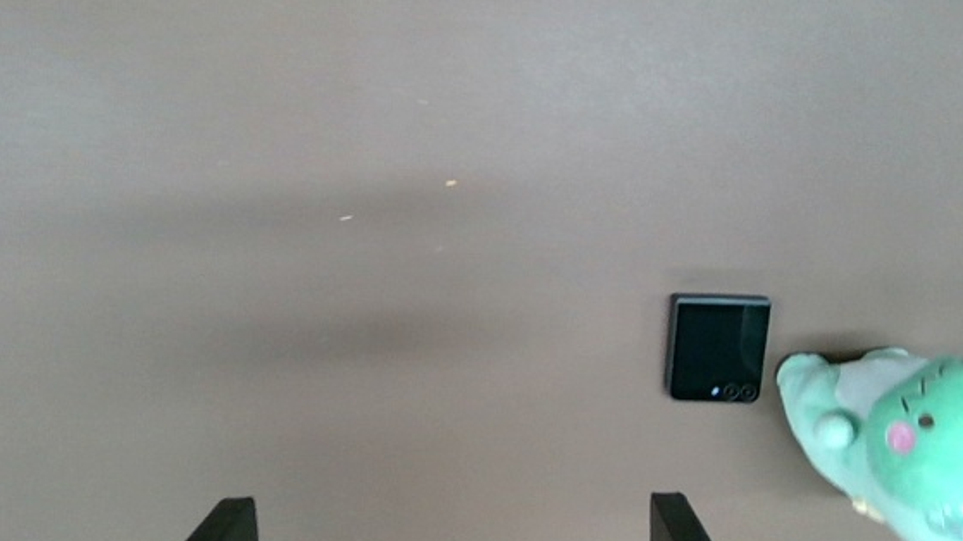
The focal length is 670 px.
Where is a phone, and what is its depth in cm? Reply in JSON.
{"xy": [719, 331], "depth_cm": 50.4}
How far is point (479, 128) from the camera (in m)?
0.484
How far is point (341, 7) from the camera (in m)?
0.468
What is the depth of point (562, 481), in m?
0.539
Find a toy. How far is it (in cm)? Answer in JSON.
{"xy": [932, 443], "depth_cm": 36.1}
